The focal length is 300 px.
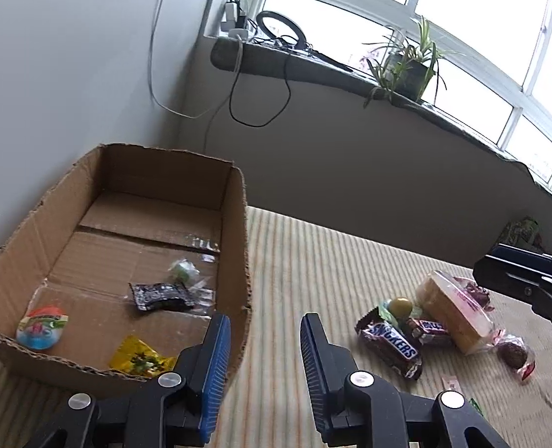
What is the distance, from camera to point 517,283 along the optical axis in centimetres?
12.5

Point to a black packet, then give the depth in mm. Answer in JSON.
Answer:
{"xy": [160, 296], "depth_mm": 219}

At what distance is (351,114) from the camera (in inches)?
27.10

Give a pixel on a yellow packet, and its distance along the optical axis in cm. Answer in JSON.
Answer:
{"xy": [139, 355], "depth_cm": 17.1}

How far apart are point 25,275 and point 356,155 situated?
0.726 metres

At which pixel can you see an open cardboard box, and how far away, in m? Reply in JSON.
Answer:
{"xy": [239, 232], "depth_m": 0.252}

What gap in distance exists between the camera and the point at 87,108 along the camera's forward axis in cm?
27.6

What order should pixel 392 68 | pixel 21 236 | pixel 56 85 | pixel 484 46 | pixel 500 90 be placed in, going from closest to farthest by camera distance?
pixel 21 236 < pixel 56 85 < pixel 392 68 < pixel 484 46 < pixel 500 90

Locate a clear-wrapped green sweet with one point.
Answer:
(184, 272)

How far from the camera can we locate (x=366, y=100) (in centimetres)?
66.6

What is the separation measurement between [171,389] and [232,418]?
0.421ft

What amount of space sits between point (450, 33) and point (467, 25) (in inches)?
6.12

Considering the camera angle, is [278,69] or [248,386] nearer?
[248,386]

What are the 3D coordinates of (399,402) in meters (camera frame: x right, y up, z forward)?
(0.033, -0.046, 0.065)

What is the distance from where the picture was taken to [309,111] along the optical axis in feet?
2.261

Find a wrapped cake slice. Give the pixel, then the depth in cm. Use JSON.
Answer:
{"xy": [456, 311], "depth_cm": 28.3}

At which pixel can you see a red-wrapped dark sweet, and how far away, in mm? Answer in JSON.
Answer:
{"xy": [515, 352], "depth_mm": 276}

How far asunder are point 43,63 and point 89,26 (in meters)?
0.076

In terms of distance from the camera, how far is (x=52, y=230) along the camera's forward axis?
21.1cm

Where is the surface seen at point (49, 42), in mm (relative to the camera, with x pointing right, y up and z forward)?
(-186, 158, 167)

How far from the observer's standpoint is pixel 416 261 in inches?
16.26

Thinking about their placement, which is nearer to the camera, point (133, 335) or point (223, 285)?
point (133, 335)

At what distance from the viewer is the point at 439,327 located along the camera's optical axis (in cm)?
27.8
